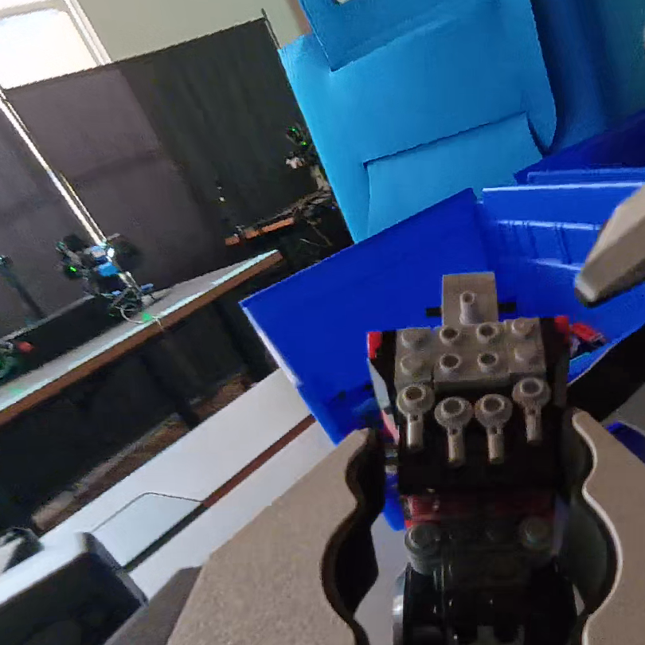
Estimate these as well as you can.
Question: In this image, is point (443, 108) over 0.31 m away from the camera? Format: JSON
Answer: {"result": true}

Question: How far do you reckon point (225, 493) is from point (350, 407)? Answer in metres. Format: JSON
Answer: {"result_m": 0.115}

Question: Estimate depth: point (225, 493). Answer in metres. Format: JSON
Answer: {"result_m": 0.489}

